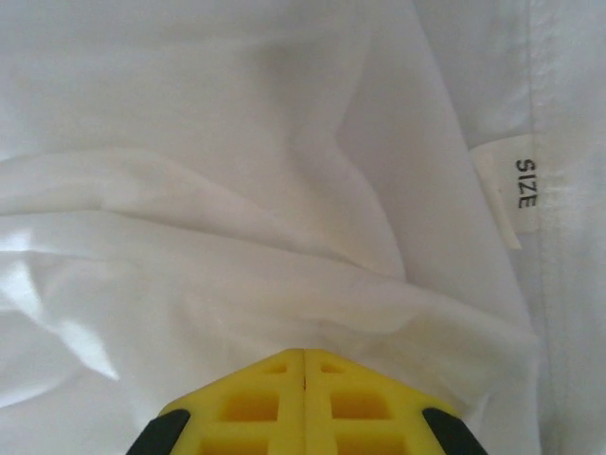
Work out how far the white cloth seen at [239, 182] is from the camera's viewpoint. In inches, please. 4.3 inches
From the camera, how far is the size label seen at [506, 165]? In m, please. 0.090 meters
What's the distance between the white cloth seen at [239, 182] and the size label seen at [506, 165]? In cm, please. 7.0 centimeters
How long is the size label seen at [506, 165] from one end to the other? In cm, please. 2.4 centimeters
